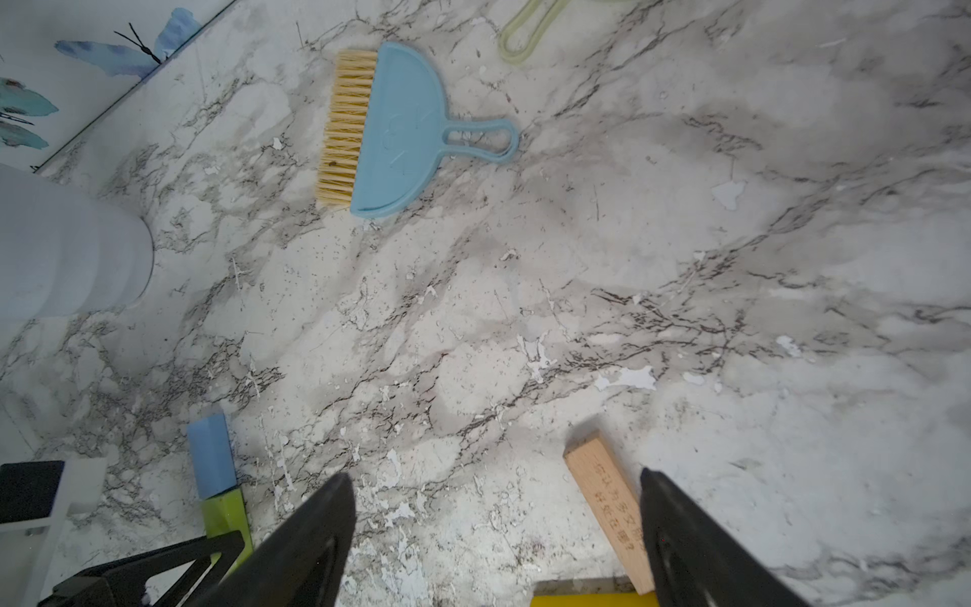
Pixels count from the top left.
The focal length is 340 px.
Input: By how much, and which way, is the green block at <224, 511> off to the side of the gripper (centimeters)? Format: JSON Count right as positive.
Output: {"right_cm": -21.9}
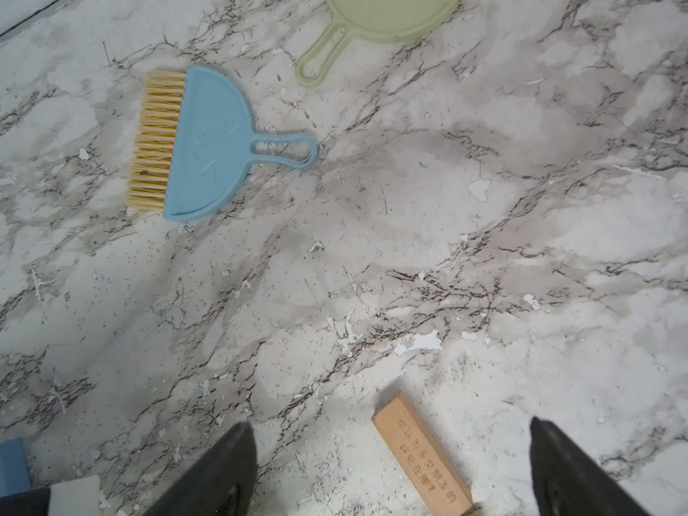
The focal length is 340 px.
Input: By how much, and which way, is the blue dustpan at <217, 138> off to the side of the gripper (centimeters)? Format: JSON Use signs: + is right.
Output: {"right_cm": -13.7}
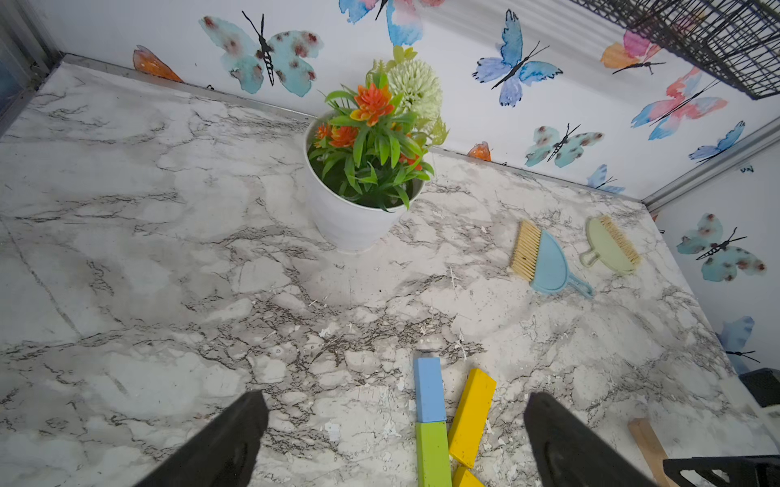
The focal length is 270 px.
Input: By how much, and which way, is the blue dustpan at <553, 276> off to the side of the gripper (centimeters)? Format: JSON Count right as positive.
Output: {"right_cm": 26.6}
